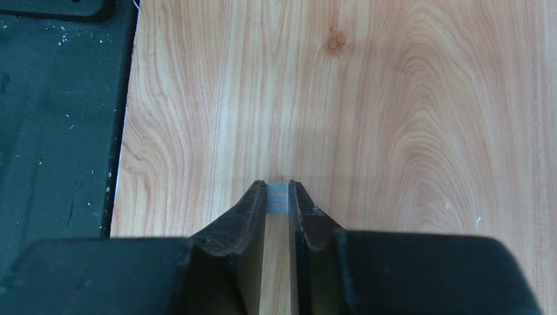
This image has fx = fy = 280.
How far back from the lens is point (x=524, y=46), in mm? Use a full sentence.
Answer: The image puts point (x=524, y=46) at a depth of 160 mm.
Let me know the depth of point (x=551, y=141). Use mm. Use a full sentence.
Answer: Point (x=551, y=141) is at a depth of 155 mm.
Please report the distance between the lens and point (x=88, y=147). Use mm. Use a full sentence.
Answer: The estimated depth of point (x=88, y=147) from the camera is 153 mm.
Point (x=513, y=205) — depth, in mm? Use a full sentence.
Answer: The distance from the camera to point (x=513, y=205) is 152 mm.
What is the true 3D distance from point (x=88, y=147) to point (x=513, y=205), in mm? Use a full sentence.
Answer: As the crow flies, point (x=88, y=147) to point (x=513, y=205) is 234 mm.
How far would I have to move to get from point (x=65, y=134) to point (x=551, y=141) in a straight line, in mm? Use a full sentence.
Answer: Point (x=65, y=134) and point (x=551, y=141) sit about 269 mm from each other.
